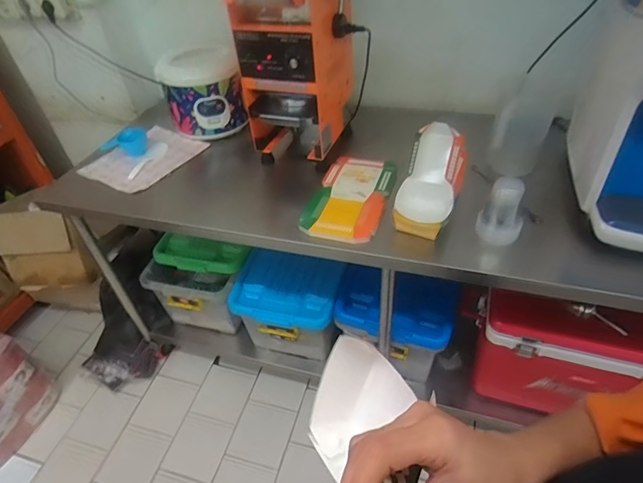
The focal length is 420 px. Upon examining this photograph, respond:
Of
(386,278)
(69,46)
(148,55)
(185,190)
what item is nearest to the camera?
(386,278)

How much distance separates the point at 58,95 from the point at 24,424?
124.8 centimetres

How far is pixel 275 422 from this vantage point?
1.52 metres

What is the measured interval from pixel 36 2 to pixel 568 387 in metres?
2.01

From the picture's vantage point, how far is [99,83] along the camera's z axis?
1547 millimetres

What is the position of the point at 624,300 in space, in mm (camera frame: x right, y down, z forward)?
(579, 112, 800)

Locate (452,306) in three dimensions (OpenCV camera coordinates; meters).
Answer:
(0.389, 0.193, 1.248)

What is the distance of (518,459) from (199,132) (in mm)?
1267

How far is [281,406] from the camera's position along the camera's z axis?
5.092 feet

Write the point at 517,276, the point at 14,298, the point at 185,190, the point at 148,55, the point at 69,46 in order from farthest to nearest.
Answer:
the point at 14,298
the point at 148,55
the point at 69,46
the point at 185,190
the point at 517,276

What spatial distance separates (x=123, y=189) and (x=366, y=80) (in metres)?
0.81

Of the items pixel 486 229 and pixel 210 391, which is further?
pixel 210 391

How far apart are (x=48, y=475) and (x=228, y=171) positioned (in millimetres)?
1240

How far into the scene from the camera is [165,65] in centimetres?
121.0

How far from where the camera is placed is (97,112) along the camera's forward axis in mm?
1660

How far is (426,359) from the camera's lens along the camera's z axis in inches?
55.87

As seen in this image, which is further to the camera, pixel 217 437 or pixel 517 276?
pixel 217 437

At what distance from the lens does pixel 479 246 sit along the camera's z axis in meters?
0.93

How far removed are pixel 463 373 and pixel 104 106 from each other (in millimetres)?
1662

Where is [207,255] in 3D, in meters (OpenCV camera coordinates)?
(-0.411, 0.051, 1.516)

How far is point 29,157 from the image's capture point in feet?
6.16

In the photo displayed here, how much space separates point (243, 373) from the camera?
1654 millimetres

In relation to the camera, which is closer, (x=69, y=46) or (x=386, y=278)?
(x=386, y=278)
